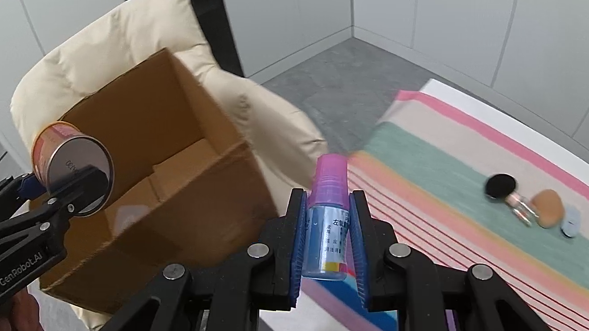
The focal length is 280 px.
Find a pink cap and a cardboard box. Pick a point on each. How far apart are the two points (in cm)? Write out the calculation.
Pink cap: at (331, 169), depth ≈ 12.4 cm
Cardboard box: at (190, 199), depth ≈ 22.2 cm
Gap in the image plane ≈ 13.3 cm
Depth gap = 22.2 - 12.4 = 9.8 cm
Straight-line distance = √(gap in the image plane² + depth gap²) = √(13.3² + 9.8²) = 16.5 cm
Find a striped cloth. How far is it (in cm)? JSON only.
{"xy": [425, 165], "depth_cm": 40.6}
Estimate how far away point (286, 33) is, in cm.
130.5
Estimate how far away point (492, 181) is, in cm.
35.8
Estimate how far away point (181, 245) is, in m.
0.24
